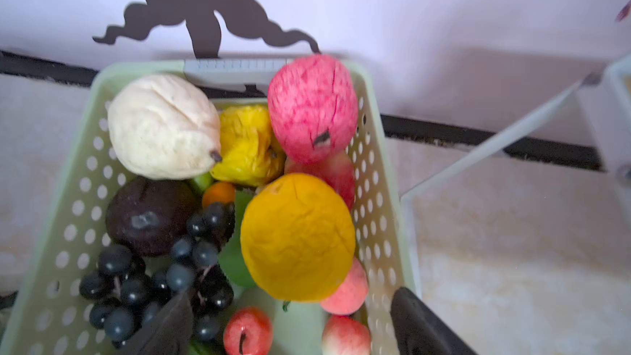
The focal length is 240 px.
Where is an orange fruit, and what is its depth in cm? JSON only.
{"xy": [220, 191], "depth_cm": 20.3}
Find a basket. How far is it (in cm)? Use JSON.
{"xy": [53, 349], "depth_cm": 14.0}
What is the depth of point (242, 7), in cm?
22.5
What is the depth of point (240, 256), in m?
0.171
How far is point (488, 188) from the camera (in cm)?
24.4
